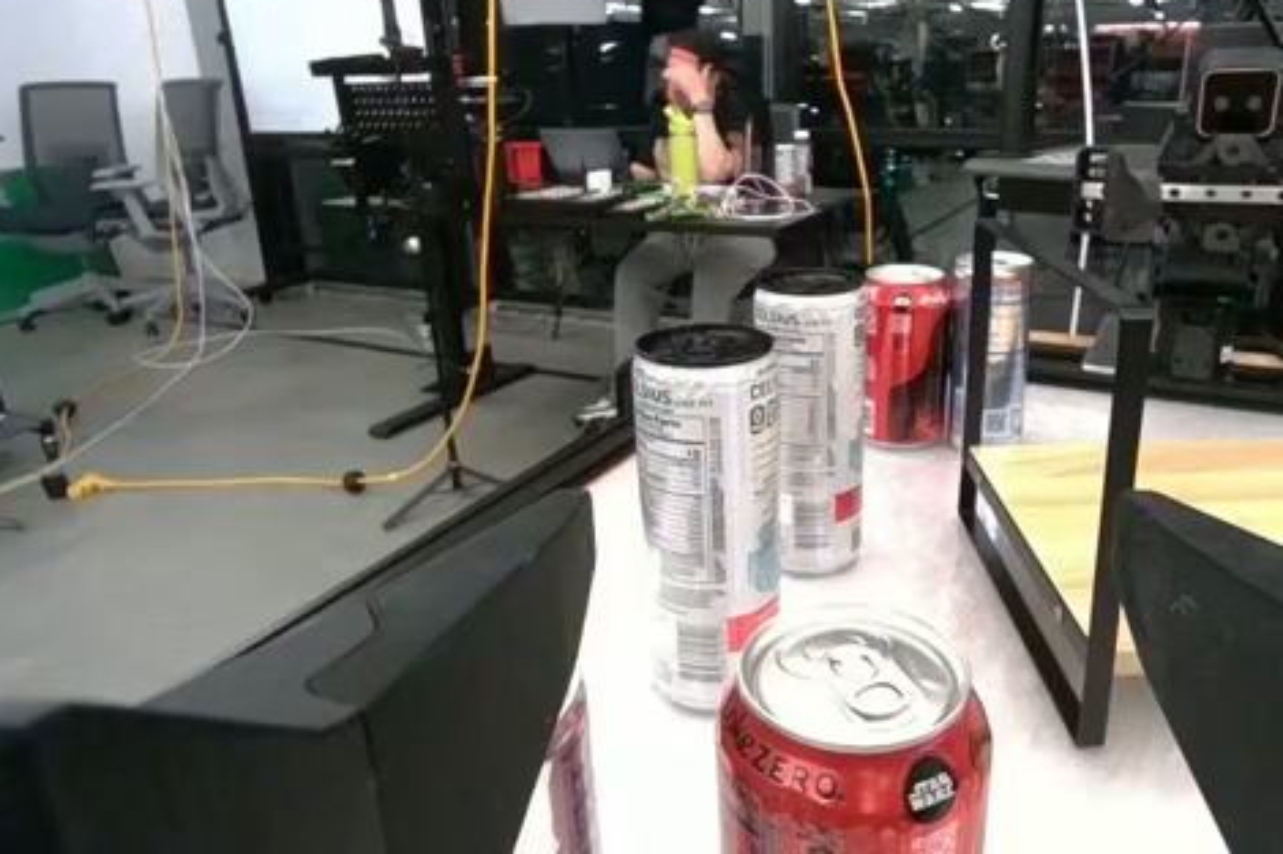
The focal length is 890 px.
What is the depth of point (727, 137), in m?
2.608
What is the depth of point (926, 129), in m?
3.579
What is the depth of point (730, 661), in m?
0.366
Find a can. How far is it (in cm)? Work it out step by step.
Pixel: (855, 732)
Edges: (719, 729), (989, 729)
Span in pixels = 989 - 719 = 270 px
True span ~ 6.8 cm
Distance = focal length * true span / span in pixels = 890 * 6.8 / 270 = 22.4 cm
